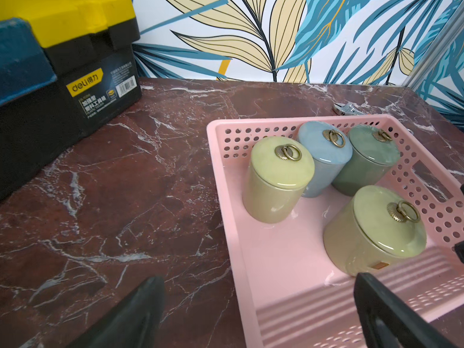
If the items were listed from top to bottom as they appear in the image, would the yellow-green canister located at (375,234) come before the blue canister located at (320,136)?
no

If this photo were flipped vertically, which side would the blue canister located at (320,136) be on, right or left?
right

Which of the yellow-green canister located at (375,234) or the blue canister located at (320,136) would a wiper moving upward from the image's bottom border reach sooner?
the yellow-green canister

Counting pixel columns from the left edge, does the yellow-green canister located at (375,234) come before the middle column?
no

